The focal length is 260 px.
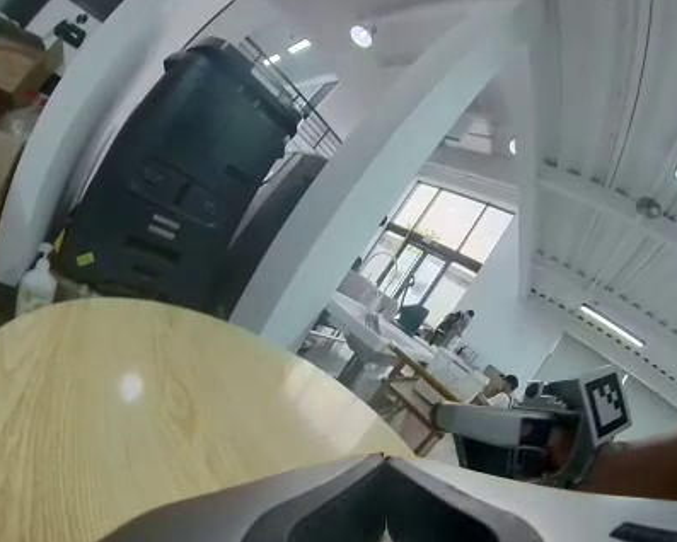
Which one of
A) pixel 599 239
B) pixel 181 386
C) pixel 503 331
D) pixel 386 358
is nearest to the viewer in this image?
pixel 181 386

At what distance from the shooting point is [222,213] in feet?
3.089

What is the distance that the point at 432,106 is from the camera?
0.839m

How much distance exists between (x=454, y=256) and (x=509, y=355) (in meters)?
2.100

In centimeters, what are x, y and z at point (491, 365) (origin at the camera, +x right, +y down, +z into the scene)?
(273.7, 164.5, 386.8)

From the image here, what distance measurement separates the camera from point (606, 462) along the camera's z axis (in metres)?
0.103

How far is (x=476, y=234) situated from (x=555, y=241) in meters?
1.816

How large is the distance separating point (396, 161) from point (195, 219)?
27.84 inches

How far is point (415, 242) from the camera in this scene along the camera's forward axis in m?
4.997

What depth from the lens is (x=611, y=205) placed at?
55.68 inches

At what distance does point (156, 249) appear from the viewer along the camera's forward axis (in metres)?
0.832

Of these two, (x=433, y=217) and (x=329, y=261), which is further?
(x=433, y=217)

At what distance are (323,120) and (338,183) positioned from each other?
587.8 centimetres

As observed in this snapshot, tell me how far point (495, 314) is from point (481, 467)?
476.4cm

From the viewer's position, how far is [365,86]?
5.252m

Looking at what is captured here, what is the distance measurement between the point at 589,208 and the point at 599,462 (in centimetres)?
285.8

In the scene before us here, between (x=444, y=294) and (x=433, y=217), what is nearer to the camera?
(x=444, y=294)

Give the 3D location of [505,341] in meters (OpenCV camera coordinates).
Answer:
(2.959, 1.186, 3.844)

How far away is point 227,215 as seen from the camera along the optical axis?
0.958 metres

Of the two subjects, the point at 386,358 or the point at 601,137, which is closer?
the point at 386,358

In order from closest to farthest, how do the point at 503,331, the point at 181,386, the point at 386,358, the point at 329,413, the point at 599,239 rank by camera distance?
1. the point at 181,386
2. the point at 329,413
3. the point at 386,358
4. the point at 599,239
5. the point at 503,331

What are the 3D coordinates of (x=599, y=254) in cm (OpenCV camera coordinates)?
(295.5, -35.4, 210.7)

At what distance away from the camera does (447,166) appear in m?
5.191
